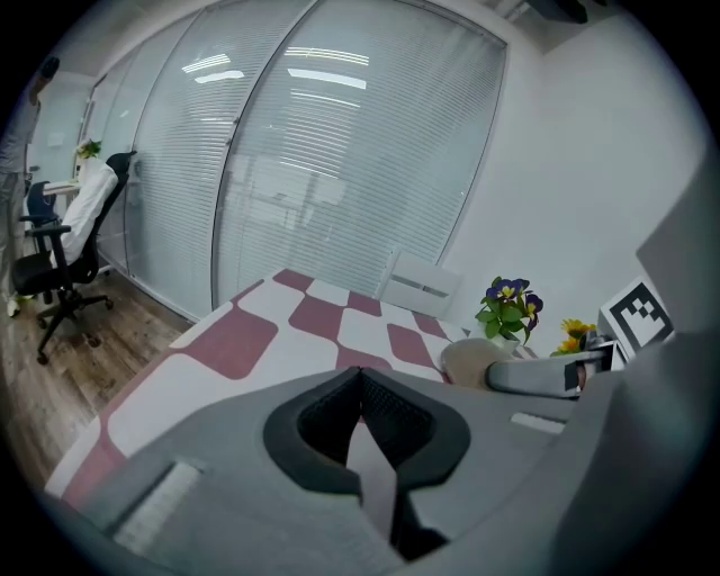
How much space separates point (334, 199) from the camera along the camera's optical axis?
64.1 centimetres

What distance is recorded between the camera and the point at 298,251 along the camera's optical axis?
0.721m

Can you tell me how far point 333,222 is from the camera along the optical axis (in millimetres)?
675

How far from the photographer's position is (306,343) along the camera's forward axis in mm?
191

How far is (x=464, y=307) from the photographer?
776 mm

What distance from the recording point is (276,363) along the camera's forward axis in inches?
6.07

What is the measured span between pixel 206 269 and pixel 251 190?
0.493 m

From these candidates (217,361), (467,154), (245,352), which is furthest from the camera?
(467,154)

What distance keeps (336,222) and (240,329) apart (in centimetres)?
59.8

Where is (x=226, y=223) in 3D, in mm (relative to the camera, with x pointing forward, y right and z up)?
(667, -638, 309)

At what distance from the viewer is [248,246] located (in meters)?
0.713

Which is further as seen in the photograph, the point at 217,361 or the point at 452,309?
the point at 452,309

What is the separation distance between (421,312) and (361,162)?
68.8 cm

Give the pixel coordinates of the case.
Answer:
(469,361)

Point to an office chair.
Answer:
(65, 250)

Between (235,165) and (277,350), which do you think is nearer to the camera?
(277,350)

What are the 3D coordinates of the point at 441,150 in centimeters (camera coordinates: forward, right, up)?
(55.2, 34.0, 57.0)

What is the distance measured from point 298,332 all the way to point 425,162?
2.499ft

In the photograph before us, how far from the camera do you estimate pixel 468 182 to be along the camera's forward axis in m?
0.594
